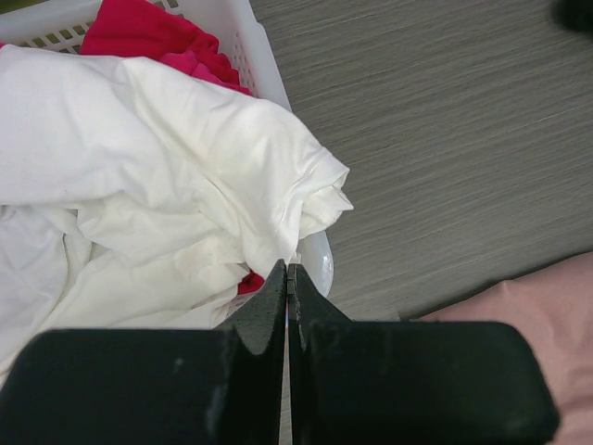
* **the spot at column 537, row 35 camera range:** 359 mm.
* **the spot at column 347, row 58 distance from lens:** 358 mm.
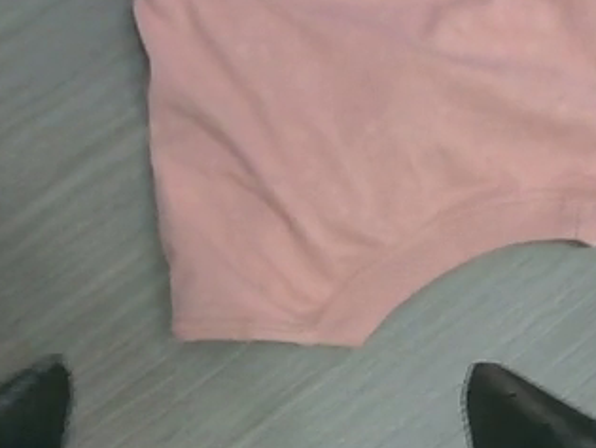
* **the spot at column 258, row 212 camera range:** 351 mm.
* **the spot at column 95, row 441 distance from lens:** 344 mm.
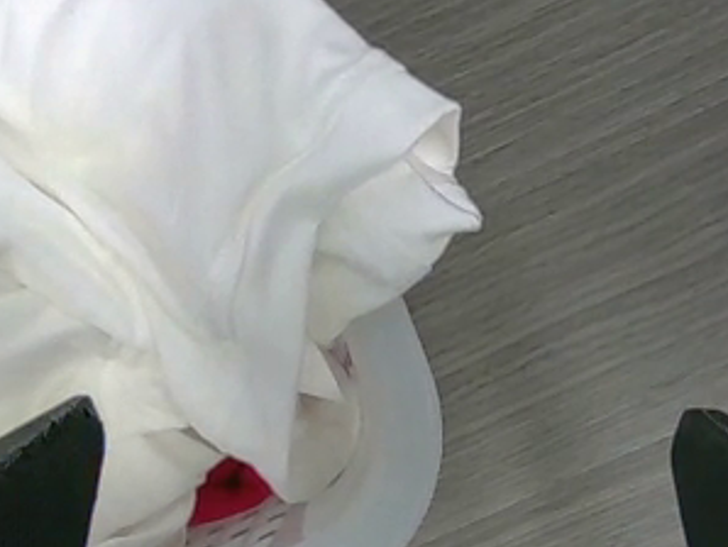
* **the spot at column 633, row 196 camera range:** 298 mm.
* **the spot at column 32, row 279 distance from lens:** 202 mm.
